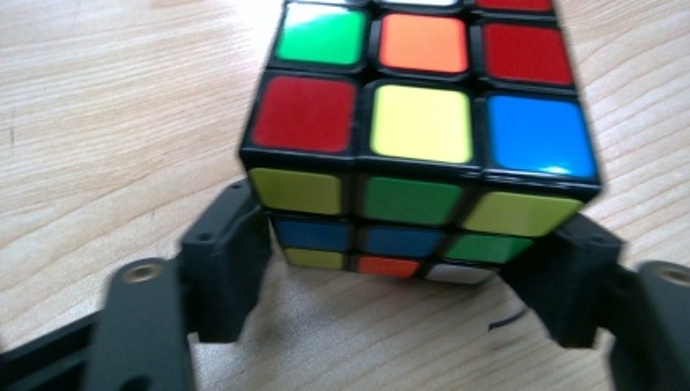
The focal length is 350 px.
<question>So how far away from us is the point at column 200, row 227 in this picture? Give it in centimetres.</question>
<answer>6.7 cm.</answer>
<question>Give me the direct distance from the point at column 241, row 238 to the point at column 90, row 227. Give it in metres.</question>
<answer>Looks like 0.071 m.</answer>
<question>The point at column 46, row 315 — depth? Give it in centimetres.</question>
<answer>9.7 cm.</answer>
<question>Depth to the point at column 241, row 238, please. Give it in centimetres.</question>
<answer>Roughly 7.0 cm.</answer>
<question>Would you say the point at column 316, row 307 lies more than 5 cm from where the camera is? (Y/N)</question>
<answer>Y</answer>
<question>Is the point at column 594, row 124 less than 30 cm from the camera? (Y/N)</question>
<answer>Y</answer>
